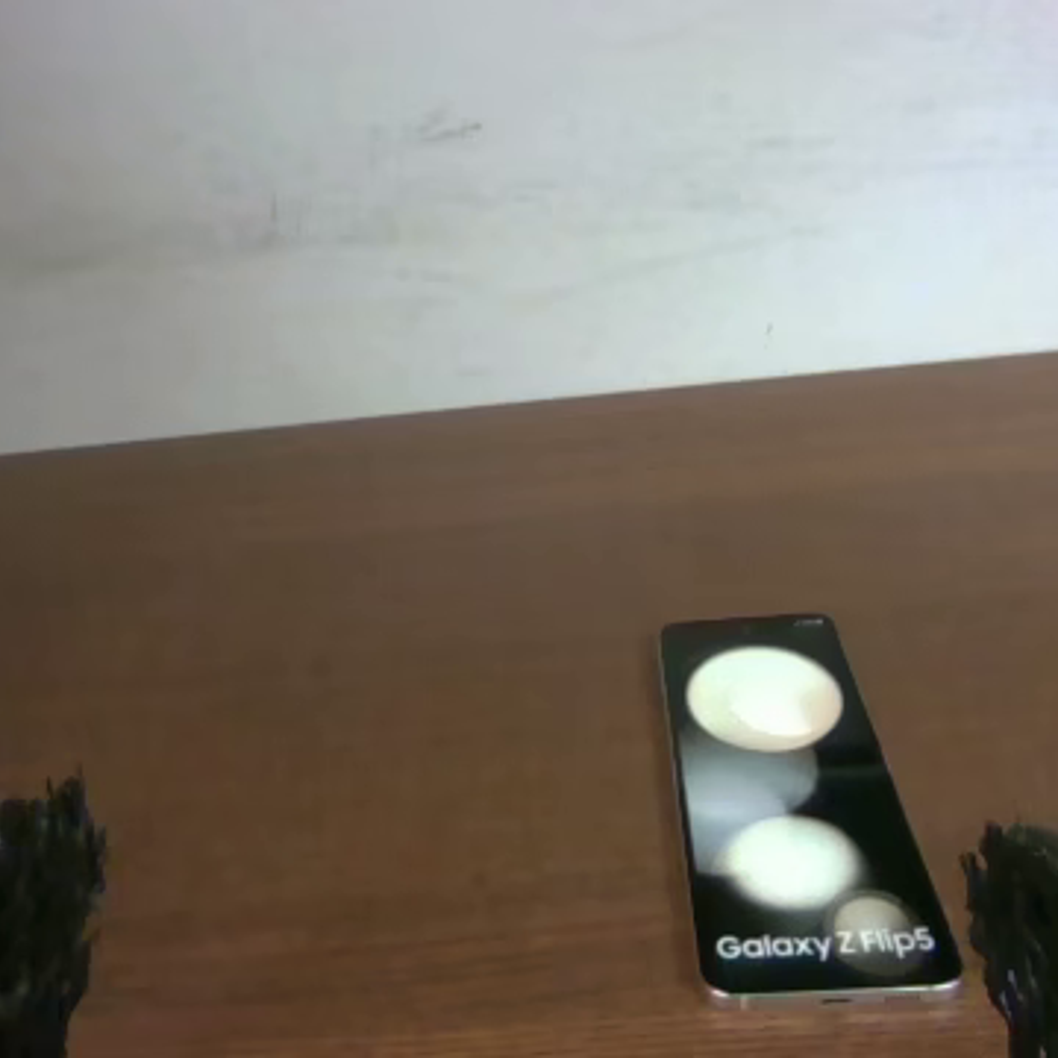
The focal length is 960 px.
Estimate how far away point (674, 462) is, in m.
0.53
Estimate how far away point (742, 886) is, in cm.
28.5
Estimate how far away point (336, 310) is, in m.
0.59
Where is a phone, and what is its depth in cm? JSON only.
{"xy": [818, 912], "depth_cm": 27.5}
